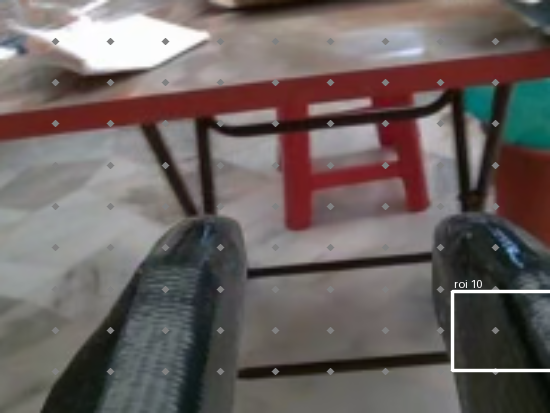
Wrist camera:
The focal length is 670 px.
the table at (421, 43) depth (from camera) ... 41 centimeters
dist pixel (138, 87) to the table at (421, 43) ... 18 centimeters
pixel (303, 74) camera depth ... 39 centimeters
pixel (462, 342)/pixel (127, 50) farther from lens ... pixel (127, 50)
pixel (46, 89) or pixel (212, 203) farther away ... pixel (212, 203)
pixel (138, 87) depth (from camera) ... 41 centimeters
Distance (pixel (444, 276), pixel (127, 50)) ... 39 centimeters
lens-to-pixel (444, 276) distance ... 10 centimeters
